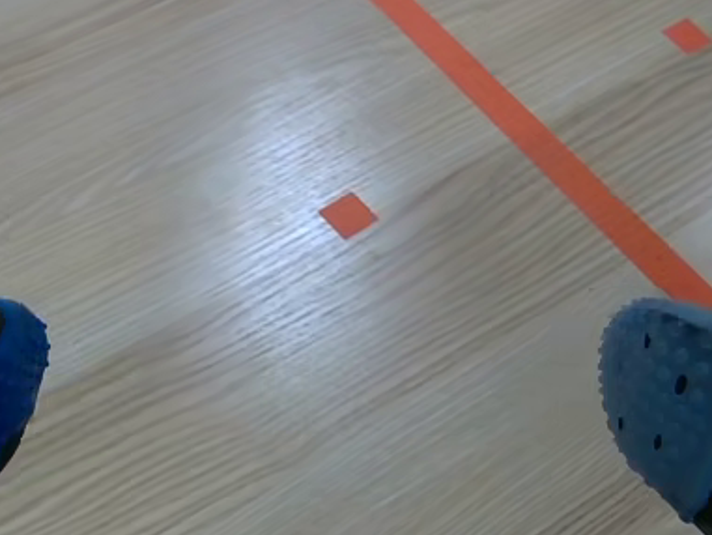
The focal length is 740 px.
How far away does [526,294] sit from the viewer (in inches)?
12.85

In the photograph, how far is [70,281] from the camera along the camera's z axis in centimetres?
31.1

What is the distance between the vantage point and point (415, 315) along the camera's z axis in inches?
12.49

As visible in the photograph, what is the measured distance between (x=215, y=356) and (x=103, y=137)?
0.131 metres

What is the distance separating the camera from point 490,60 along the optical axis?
1.296 feet

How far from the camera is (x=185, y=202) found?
1.103 feet

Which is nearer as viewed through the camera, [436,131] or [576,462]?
[576,462]

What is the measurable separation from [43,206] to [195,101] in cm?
9.2

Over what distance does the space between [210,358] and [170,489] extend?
0.183ft

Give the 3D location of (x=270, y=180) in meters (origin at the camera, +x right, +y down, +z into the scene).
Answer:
(-0.041, -0.041, 0.346)

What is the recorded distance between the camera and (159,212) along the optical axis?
0.333m

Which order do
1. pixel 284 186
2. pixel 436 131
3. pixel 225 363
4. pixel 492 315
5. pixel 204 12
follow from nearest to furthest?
1. pixel 225 363
2. pixel 492 315
3. pixel 284 186
4. pixel 436 131
5. pixel 204 12

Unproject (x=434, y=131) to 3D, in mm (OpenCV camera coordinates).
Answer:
(37, -66, 368)

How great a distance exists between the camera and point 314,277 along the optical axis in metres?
0.322

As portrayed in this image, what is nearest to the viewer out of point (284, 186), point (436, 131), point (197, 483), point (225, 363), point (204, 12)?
point (197, 483)

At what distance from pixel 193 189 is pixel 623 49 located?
237 mm

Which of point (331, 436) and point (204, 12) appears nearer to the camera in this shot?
point (331, 436)

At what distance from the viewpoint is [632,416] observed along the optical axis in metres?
0.106

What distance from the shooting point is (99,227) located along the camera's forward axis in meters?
0.326

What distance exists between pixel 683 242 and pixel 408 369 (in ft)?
0.464

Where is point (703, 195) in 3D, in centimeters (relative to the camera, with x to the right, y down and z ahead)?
(15.9, -3.3, 36.1)

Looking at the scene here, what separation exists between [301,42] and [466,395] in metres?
0.206
